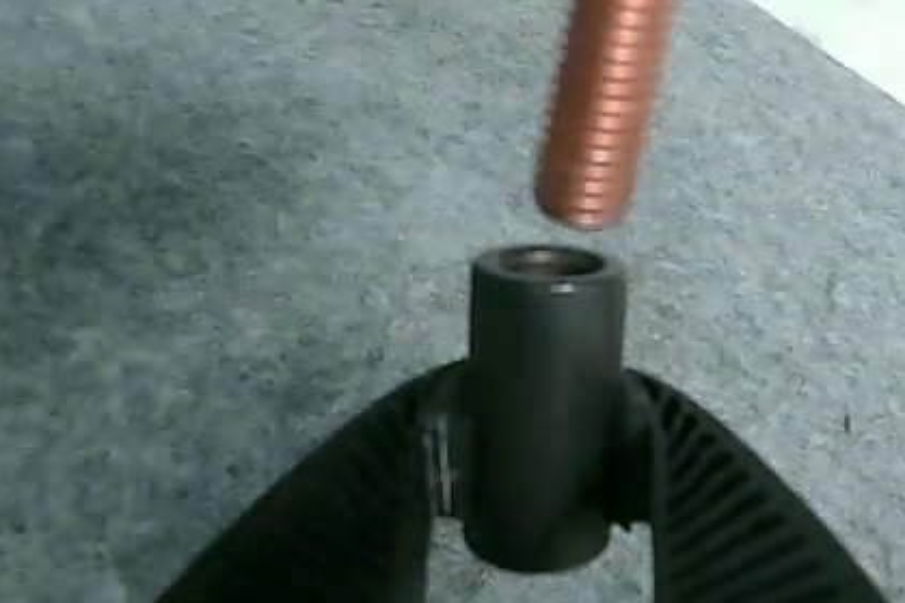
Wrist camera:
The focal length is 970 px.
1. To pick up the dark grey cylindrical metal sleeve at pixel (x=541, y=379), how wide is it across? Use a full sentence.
The dark grey cylindrical metal sleeve at pixel (x=541, y=379) has a width of 18 mm.
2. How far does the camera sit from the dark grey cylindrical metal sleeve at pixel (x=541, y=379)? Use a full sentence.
The distance from the camera to the dark grey cylindrical metal sleeve at pixel (x=541, y=379) is 108 mm.
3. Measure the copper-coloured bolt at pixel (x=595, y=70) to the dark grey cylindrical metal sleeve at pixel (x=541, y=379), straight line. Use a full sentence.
The segment joining the copper-coloured bolt at pixel (x=595, y=70) and the dark grey cylindrical metal sleeve at pixel (x=541, y=379) has a length of 44 mm.
